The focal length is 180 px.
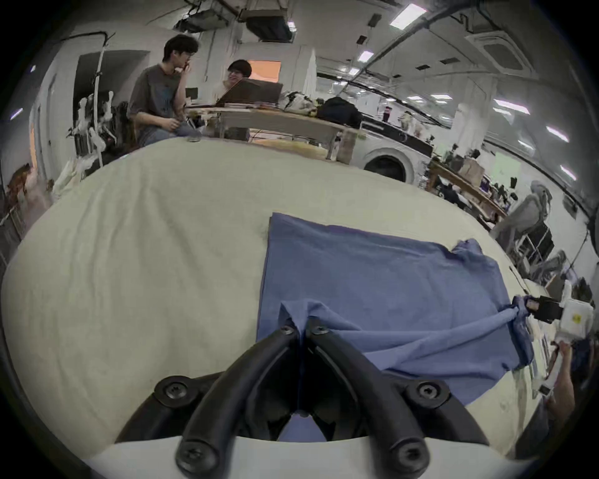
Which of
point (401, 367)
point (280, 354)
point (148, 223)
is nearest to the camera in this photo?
point (280, 354)

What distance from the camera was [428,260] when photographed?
289mm

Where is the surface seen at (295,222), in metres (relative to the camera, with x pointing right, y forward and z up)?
(-0.006, 0.285, 0.029)

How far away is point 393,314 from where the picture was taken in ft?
0.614

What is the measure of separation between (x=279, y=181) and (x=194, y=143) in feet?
1.795

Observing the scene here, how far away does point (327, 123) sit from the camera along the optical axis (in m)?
0.778

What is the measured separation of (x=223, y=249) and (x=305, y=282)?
115 millimetres

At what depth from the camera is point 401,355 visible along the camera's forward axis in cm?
13.2

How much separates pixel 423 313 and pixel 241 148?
770 millimetres

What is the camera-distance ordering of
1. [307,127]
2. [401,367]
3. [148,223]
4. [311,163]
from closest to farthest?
1. [401,367]
2. [148,223]
3. [311,163]
4. [307,127]

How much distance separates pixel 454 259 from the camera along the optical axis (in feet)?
1.016

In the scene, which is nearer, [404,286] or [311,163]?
[404,286]

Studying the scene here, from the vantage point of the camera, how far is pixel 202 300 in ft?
0.526

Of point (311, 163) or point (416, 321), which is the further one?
point (311, 163)

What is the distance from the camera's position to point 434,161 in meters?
0.991

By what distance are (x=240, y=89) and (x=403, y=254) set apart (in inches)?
41.97

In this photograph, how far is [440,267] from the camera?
283mm

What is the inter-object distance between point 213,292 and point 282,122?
3.117 feet

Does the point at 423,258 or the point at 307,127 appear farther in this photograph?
the point at 307,127

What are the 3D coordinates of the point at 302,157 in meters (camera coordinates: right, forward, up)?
(0.010, 0.702, 0.351)

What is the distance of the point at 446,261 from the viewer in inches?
11.84

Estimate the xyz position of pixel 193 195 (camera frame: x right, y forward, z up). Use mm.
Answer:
(-206, 299, 85)

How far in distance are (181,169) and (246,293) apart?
0.409 m
